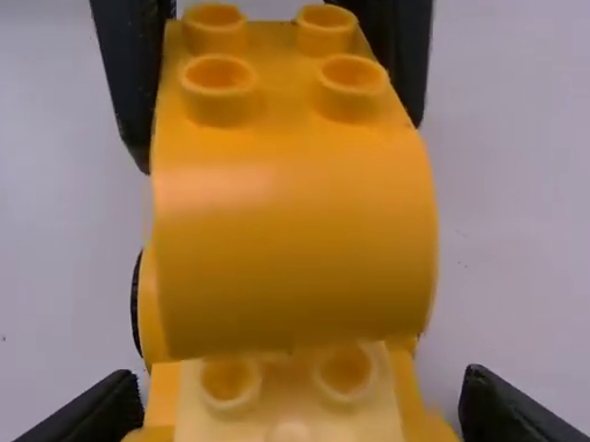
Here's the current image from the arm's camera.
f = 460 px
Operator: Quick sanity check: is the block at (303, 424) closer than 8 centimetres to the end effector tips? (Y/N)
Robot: Y
